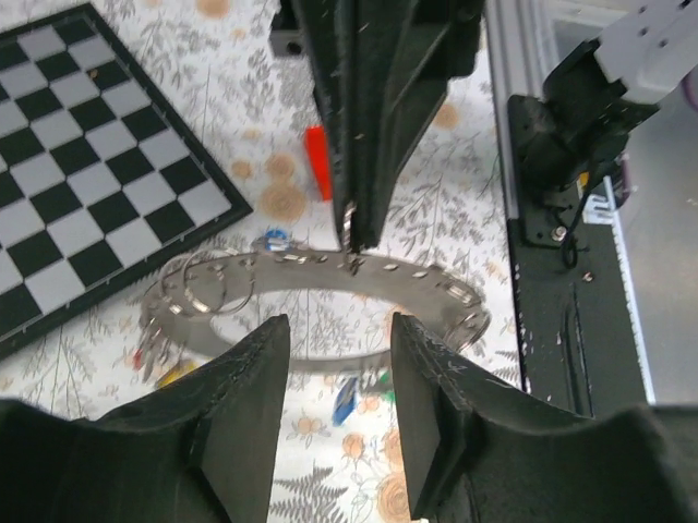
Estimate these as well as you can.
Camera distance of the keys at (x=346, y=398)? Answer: The keys at (x=346, y=398) sits about 40.3 cm away.
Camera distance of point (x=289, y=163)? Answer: Point (x=289, y=163) sits about 48.8 cm away.
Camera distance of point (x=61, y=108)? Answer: Point (x=61, y=108) sits about 45.0 cm away.
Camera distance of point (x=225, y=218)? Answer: Point (x=225, y=218) sits about 43.0 cm away.
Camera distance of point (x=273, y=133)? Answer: Point (x=273, y=133) sits about 50.0 cm away.
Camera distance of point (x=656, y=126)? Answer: Point (x=656, y=126) sits about 58.8 cm away.
